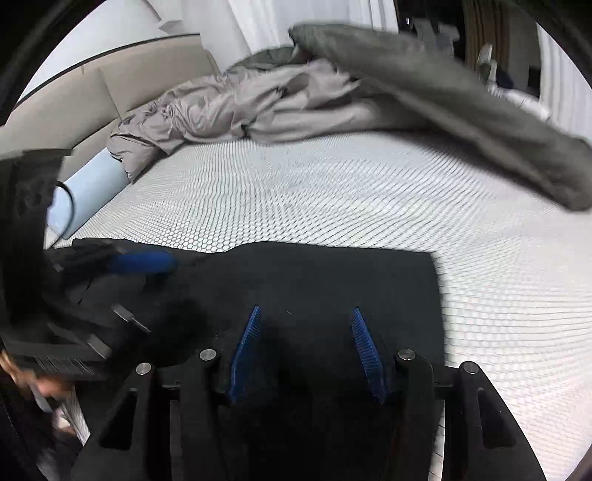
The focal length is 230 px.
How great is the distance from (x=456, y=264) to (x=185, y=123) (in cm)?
78.4

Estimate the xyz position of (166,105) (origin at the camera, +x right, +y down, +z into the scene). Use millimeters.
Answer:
(-517, -558, 623)

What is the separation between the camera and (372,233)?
0.25 meters

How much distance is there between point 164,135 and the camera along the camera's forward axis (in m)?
0.60

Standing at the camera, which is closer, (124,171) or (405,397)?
(405,397)

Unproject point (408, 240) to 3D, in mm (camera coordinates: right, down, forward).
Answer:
(118, -13, 237)

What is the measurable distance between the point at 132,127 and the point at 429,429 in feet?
3.17

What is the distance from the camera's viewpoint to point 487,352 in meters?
0.14

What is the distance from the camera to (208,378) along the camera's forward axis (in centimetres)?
6.2

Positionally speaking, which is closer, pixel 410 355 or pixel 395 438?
pixel 395 438

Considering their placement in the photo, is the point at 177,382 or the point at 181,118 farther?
the point at 181,118

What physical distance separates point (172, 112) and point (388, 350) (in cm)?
88.2

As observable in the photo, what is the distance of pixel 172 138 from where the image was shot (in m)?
0.62

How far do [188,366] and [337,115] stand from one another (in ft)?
1.78

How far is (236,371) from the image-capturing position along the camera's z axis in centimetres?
6.8

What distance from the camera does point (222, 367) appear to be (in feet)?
0.23

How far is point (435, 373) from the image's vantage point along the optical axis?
6.5 cm

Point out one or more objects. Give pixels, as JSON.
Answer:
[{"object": "rumpled grey duvet", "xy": [258, 107]}, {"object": "white honeycomb-patterned mattress", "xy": [333, 199]}, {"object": "black pants", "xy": [315, 289]}, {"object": "beige headboard", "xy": [74, 107]}, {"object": "darker grey blanket", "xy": [462, 103]}, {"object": "pale blue bolster", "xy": [92, 184]}]
